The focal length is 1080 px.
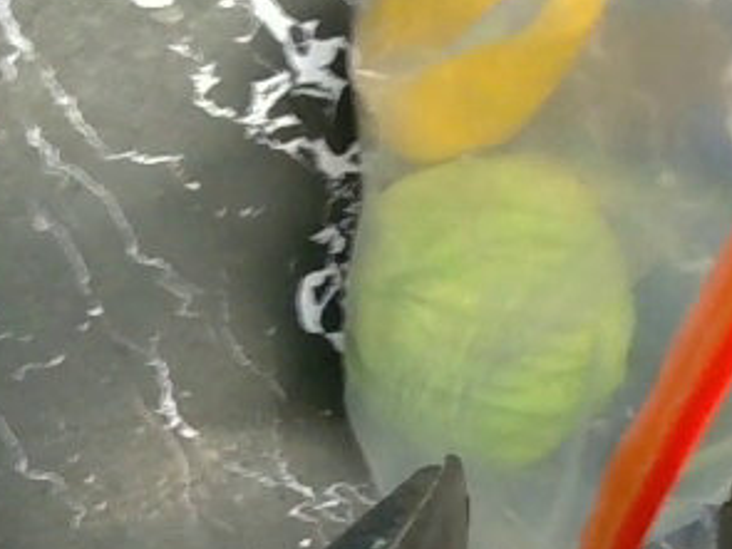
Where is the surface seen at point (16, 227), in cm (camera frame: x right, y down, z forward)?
(-9.7, -1.3, 33.6)

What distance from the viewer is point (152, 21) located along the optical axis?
0.347m

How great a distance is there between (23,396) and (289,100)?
12.0 cm

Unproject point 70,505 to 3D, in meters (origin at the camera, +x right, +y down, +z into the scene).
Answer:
(-0.087, 0.070, 0.344)

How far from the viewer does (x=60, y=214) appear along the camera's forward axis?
340mm

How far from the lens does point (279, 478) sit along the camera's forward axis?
0.366 metres

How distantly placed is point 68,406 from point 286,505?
75mm

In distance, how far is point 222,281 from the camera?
35.7 centimetres

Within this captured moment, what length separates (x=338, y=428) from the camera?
1.223 feet

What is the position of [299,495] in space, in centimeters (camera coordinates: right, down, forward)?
(-2.1, 7.4, 36.9)

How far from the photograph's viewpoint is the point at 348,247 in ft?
1.219

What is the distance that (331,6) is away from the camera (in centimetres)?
36.6

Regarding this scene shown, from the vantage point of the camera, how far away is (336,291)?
0.371m

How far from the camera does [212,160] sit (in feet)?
1.165
